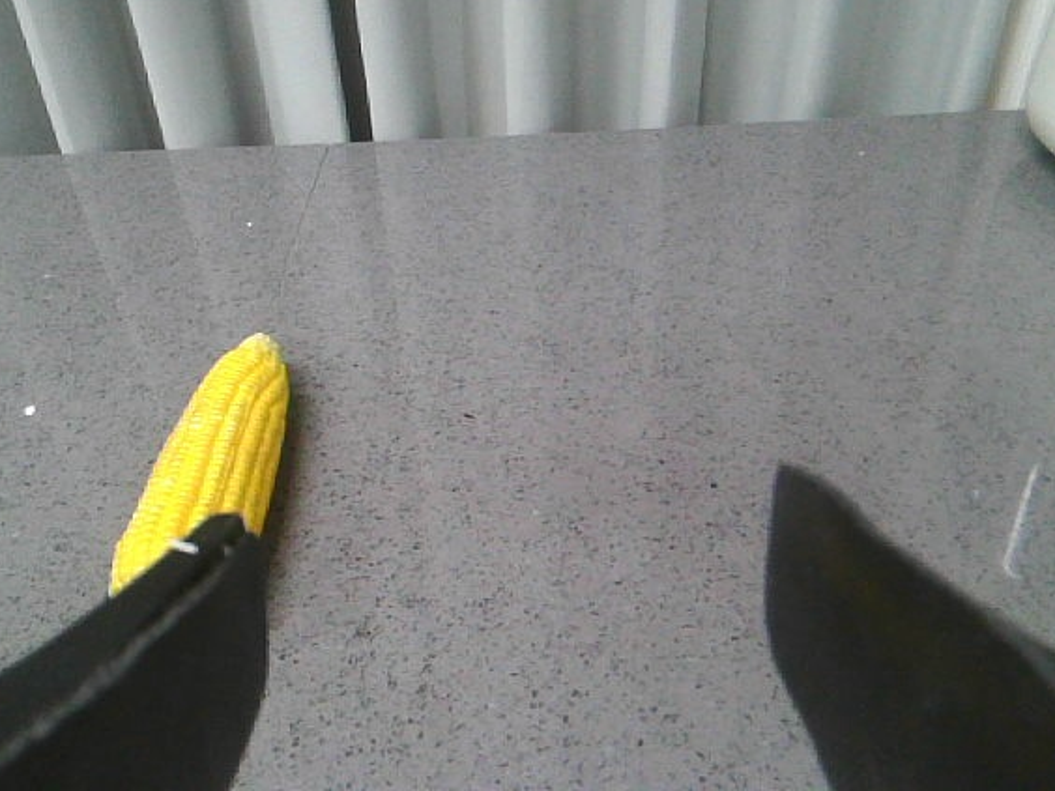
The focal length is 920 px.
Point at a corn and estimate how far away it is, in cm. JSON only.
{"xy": [216, 468], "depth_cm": 37.7}
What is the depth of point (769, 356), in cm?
49.8
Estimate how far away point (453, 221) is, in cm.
64.2
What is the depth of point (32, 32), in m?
0.711
